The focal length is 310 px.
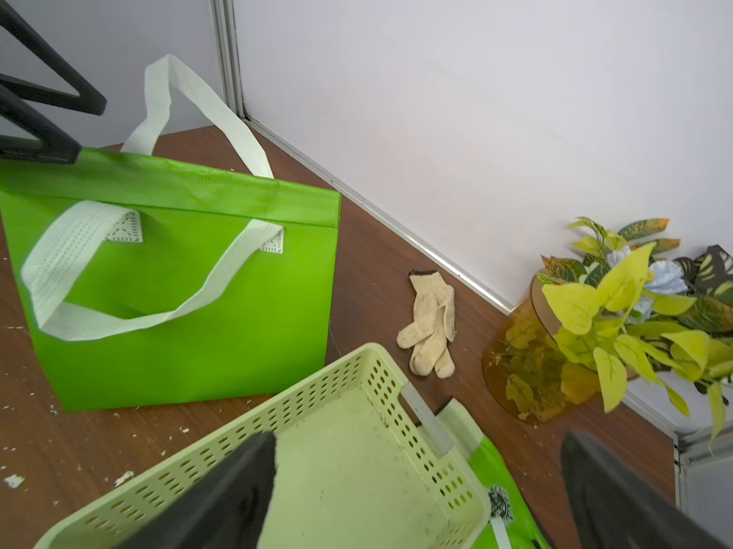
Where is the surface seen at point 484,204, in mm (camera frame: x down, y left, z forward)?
(-115, -209, 517)

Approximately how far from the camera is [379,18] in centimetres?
49.6

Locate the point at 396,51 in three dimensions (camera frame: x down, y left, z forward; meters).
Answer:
(-0.340, -0.052, 0.500)

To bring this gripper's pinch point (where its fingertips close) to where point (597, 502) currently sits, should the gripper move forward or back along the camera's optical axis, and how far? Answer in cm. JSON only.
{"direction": "back", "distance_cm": 2.2}

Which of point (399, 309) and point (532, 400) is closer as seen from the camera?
point (532, 400)

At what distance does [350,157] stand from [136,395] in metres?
0.513

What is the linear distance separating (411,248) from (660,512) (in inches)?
24.63

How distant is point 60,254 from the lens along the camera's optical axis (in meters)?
0.242

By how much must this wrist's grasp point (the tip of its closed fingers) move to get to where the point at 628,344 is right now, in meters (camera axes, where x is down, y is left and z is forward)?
(0.007, -0.219, 0.151)

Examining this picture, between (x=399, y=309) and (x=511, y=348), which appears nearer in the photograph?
(x=511, y=348)

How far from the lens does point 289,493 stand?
34.8cm

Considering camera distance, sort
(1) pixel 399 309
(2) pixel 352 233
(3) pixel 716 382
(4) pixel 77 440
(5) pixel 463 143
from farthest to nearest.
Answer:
(2) pixel 352 233
(1) pixel 399 309
(5) pixel 463 143
(4) pixel 77 440
(3) pixel 716 382

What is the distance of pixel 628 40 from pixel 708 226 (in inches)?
9.29

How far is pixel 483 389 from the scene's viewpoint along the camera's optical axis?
470 millimetres

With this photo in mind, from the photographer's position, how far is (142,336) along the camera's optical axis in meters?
0.327

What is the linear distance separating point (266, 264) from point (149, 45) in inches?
24.97

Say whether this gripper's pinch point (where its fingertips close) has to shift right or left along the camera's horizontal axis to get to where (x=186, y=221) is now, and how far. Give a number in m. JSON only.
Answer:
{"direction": "left", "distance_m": 0.165}

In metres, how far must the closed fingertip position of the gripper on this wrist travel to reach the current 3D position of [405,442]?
0.327

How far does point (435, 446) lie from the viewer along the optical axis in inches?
13.32

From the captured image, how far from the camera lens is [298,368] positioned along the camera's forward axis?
398mm

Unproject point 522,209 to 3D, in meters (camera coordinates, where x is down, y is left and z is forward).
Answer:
(-0.100, -0.259, 0.478)

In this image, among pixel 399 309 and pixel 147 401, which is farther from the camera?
pixel 399 309

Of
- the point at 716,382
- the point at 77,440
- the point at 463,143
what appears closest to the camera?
the point at 716,382

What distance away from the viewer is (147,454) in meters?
0.359

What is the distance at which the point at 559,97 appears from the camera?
0.383 metres

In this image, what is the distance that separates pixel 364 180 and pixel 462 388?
17.14 inches

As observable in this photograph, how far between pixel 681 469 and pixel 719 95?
0.524 m
